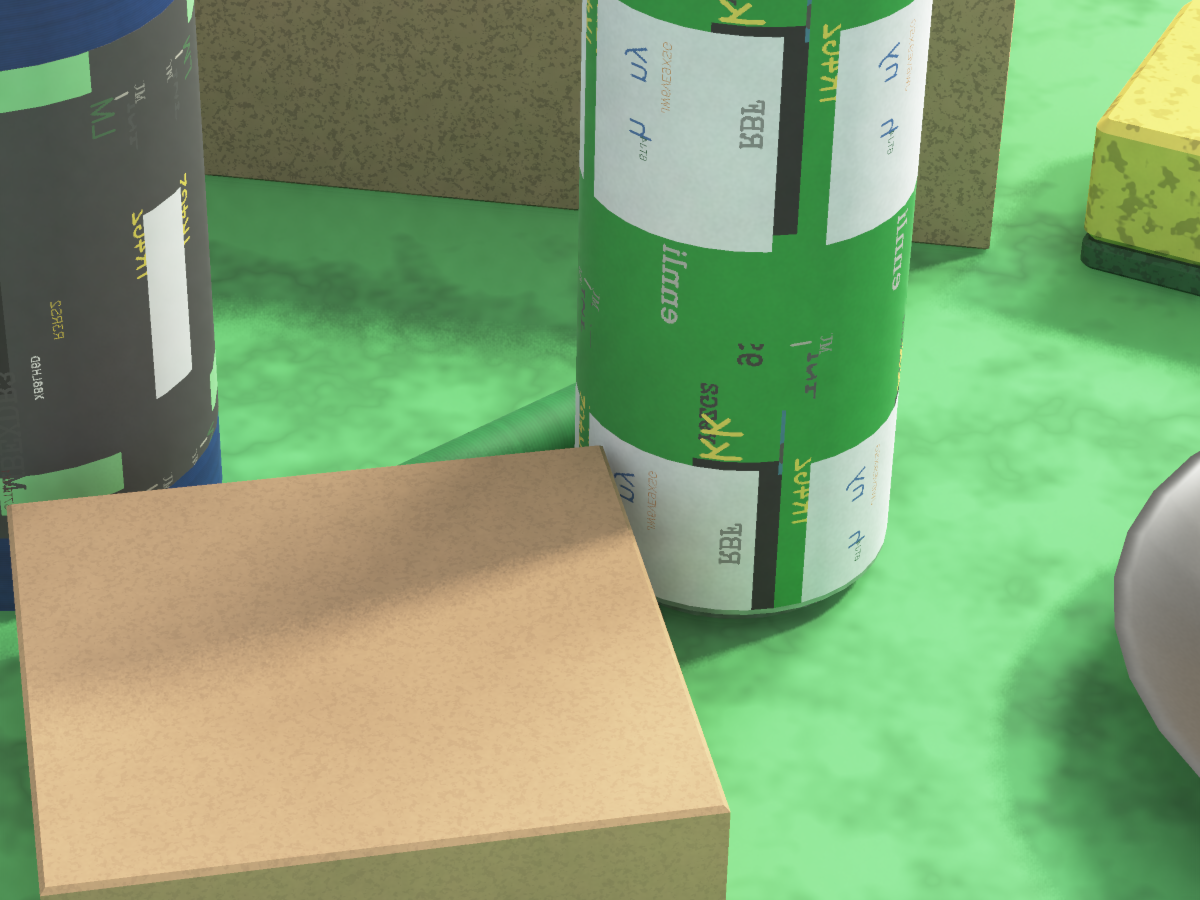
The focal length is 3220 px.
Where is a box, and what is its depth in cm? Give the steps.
Position in the image: (360, 692)
Edge pixels: (25, 727), (680, 670)
Size in pixels = √((680 − 25)² + (727 − 670)²) = 657 px
True size ≈ 9.5 cm
Distance = focal length × true size ÷ size in pixels = 3220 × 9.5 ÷ 657 = 46.6 cm
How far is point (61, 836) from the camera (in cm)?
44.0
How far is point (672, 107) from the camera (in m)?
0.475
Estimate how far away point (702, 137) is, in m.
0.476
